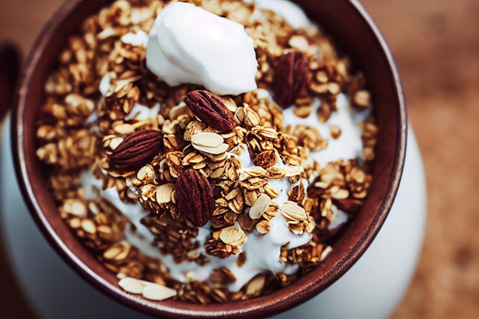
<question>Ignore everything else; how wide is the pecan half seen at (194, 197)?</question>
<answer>Maybe 1.5 cm.</answer>
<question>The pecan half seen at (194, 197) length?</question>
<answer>around 2.4 cm</answer>
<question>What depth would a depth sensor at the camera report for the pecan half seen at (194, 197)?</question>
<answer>36.7 cm, roughly.</answer>
